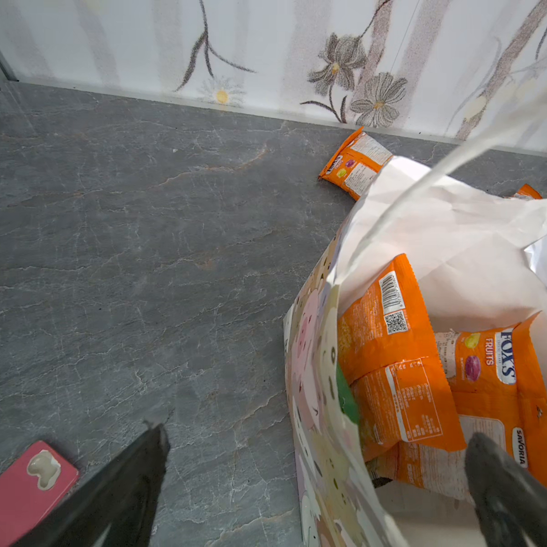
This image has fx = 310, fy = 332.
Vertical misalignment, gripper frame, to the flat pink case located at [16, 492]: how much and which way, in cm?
down: 17.8
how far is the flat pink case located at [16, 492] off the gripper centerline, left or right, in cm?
left: 24.6
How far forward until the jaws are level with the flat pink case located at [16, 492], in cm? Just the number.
9.0
